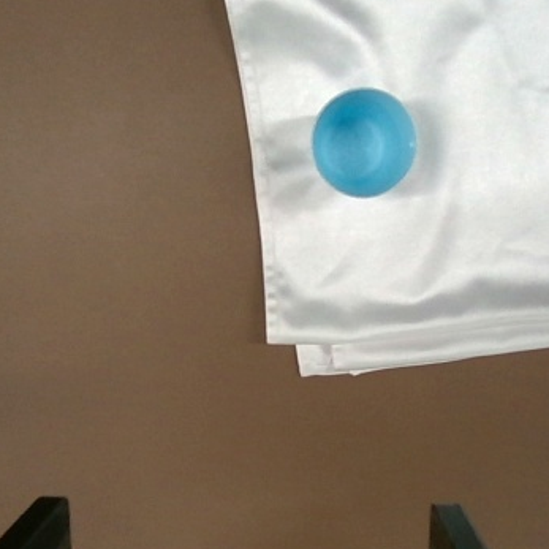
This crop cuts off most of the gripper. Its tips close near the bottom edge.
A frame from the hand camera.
The left/right displacement of the blue cup relative to the tool tip is 6.3 cm right.
Moving straight along its axis, the tool tip reaches the level of the blue cup after 28.6 cm.
To point straight at the blue cup, the robot's hand shifts in its camera picture up.
